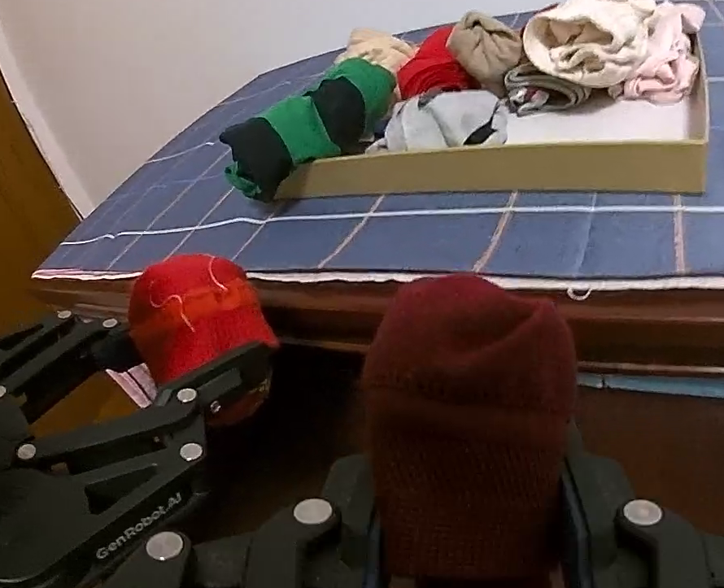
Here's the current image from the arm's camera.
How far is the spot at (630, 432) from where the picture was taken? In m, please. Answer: 0.285
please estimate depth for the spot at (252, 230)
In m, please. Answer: 0.355
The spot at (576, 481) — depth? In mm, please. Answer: 81
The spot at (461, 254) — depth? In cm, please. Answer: 24.1
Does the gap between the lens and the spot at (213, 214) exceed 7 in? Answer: yep
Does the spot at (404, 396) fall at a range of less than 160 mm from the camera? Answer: yep
